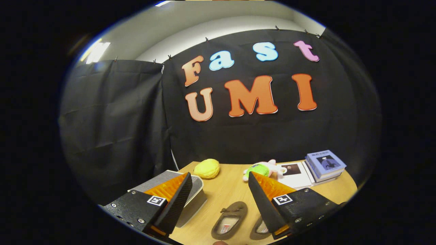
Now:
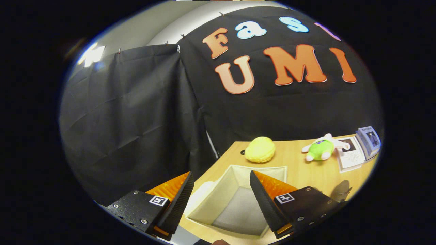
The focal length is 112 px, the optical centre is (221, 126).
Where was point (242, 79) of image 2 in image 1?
[204, 108]
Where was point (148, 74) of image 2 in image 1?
[132, 91]
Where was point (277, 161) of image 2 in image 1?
[220, 178]
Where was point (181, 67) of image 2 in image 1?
[159, 89]
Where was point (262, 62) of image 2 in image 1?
[222, 94]
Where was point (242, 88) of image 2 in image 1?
[203, 116]
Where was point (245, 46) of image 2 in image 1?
[212, 77]
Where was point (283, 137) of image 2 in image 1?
[233, 160]
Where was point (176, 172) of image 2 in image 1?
[140, 179]
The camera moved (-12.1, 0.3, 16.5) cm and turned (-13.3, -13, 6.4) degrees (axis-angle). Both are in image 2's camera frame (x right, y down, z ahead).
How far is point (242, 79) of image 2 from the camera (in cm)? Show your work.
In image 1: (204, 108)
Lens distortion: too large to triangulate
Depth ≈ 74.4 cm
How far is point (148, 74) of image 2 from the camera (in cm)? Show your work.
In image 1: (132, 91)
Lens distortion: too large to triangulate
Depth ≈ 71.0 cm
